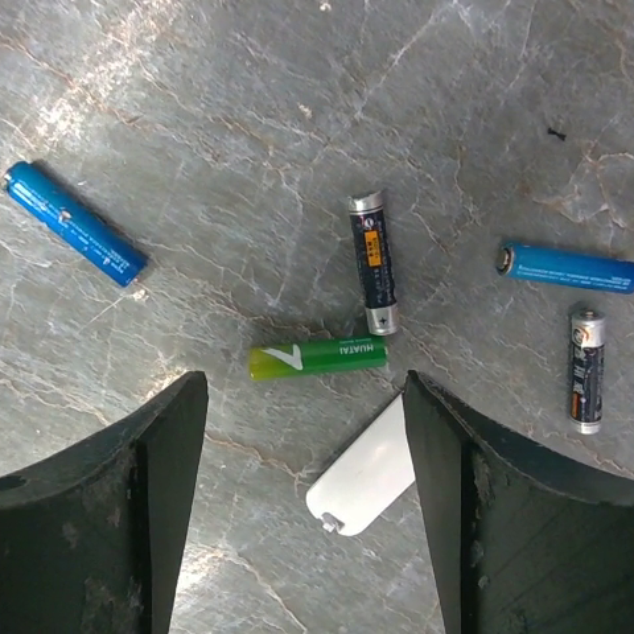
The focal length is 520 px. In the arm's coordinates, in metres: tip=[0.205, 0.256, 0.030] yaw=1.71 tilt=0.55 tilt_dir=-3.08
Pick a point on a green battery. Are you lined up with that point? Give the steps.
Green battery: at (332, 355)
Where the gripper would land: (301, 364)
Error right in the picture ≈ 0.009 m
Error up in the picture ≈ 0.003 m
Picture right, in the arm's axes = (cos(yaw), sin(yaw)) = (cos(1.71), sin(1.71)) = (-0.139, 0.990)
Picture up, in the arm's axes = (-sin(yaw), cos(yaw)) = (-0.990, -0.139)
Move = error right × picture right + error up × picture up = 0.009 × (-0.139, 0.990) + 0.003 × (-0.990, -0.139) = (-0.004, 0.008) m
New position = tip + move = (0.205, 0.256) + (-0.004, 0.008) = (0.201, 0.264) m
Distance to move = √((-0.004)² + 0.008²) = 0.009 m
Lined up (within 0.02 m)? 0.009 < 0.02, so yes
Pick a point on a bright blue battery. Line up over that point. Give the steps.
Bright blue battery: at (27, 184)
Where the gripper would land: (301, 364)
Error right in the picture ≈ -0.072 m
Error up in the picture ≈ 0.056 m
Picture right, in the arm's axes = (cos(yaw), sin(yaw)) = (cos(1.71), sin(1.71)) = (-0.139, 0.990)
Picture up, in the arm's axes = (-sin(yaw), cos(yaw)) = (-0.990, -0.139)
Move = error right × picture right + error up × picture up = -0.072 × (-0.139, 0.990) + 0.056 × (-0.990, -0.139) = (-0.045, -0.079) m
New position = tip + move = (0.205, 0.256) + (-0.045, -0.079) = (0.160, 0.177) m
Distance to move = √((-0.045)² + (-0.079)²) = 0.091 m
Lined up before moving (within 0.02 m)? 0.091 ≥ 0.02, so no
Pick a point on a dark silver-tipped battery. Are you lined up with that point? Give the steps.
Dark silver-tipped battery: at (367, 208)
Where the gripper would land: (301, 364)
Error right in the picture ≈ 0.020 m
Error up in the picture ≈ 0.048 m
Picture right, in the arm's axes = (cos(yaw), sin(yaw)) = (cos(1.71), sin(1.71)) = (-0.139, 0.990)
Picture up, in the arm's axes = (-sin(yaw), cos(yaw)) = (-0.990, -0.139)
Move = error right × picture right + error up × picture up = 0.020 × (-0.139, 0.990) + 0.048 × (-0.990, -0.139) = (-0.050, 0.013) m
New position = tip + move = (0.205, 0.256) + (-0.050, 0.013) = (0.155, 0.269) m
Distance to move = √((-0.050)² + 0.013²) = 0.052 m
Lined up (within 0.02 m)? 0.052 ≥ 0.02, so no
